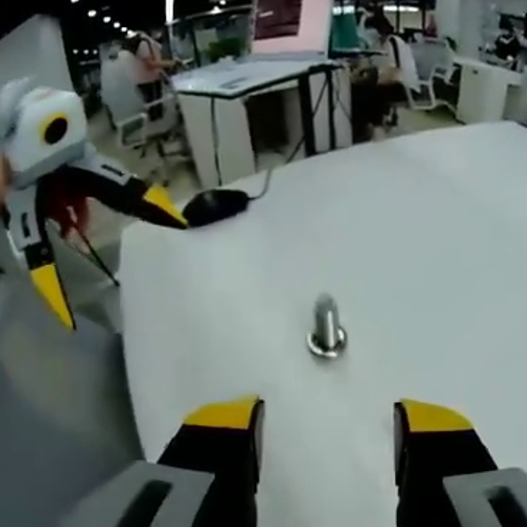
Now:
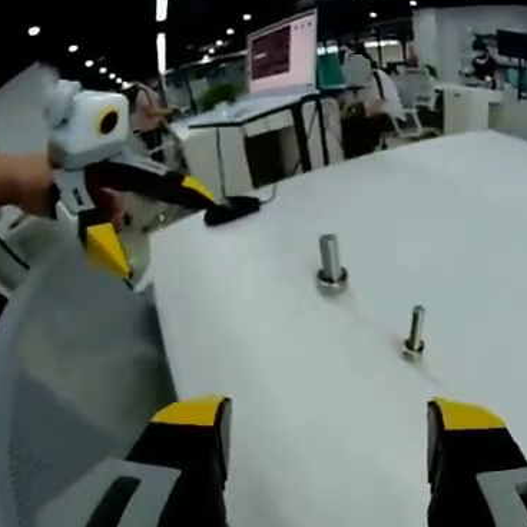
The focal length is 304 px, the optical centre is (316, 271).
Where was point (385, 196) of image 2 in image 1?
[398, 205]
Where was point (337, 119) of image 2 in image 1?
[347, 85]
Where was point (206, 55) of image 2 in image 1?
[217, 6]
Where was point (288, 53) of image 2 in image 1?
[298, 14]
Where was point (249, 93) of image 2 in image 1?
[251, 55]
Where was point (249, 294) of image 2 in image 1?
[225, 339]
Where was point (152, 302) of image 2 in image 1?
[118, 330]
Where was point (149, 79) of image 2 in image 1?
[153, 30]
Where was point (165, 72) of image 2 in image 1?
[172, 21]
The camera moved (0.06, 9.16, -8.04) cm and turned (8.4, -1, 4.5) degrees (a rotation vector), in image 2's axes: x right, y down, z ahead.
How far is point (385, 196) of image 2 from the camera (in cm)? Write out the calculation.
Same point in image 1: (398, 205)
Lens distortion: small
With the camera's turn undone = (398, 205) rotated by (-8.4, 1, -4.5) degrees = (398, 244)
Shift in y = 244 - 196 = 48 px
Pixels from centre = 244 - 271 = -27 px
Depth = (focal length · move down - pixels from centre · move ahead) / shift = (304 · 9.16 - (-27) · (-8.04)) / 48 = (2784.64 - 217.08) / 48 = 2567.56 / 48 = 53.5 cm
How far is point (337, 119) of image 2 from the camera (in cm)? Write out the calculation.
Same point in image 1: (347, 85)
Lens distortion: too large to triangulate
Depth by eye ≈ 215.0 cm
